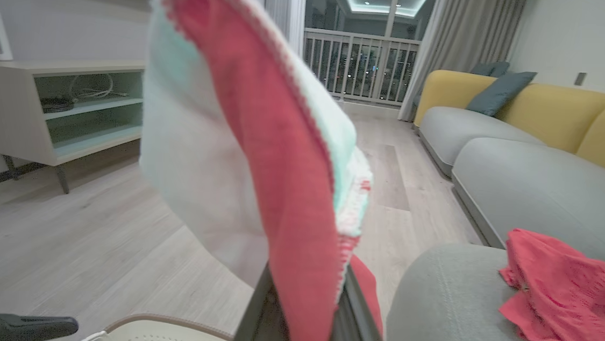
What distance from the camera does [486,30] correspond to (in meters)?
3.364

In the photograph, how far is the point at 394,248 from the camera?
106.4 cm

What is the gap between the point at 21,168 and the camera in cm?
135.0

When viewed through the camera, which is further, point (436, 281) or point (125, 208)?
point (125, 208)

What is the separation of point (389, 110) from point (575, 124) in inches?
100.93

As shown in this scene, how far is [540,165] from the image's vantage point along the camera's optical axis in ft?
3.404

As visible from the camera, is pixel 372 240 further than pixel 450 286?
Yes

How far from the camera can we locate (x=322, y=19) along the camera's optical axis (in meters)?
4.110

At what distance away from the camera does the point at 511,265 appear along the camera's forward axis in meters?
0.351

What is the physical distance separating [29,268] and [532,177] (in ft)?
5.585

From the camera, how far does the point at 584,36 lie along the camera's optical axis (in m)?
2.062

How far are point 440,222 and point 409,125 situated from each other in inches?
97.51

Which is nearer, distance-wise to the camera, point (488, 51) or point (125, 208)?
point (125, 208)

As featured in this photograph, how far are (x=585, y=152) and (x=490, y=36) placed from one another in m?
2.686

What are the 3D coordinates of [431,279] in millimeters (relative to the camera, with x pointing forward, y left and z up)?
(454, -221, -188)

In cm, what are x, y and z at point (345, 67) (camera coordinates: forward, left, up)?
(413.2, -66.2, 157.1)

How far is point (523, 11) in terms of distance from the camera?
10.491ft
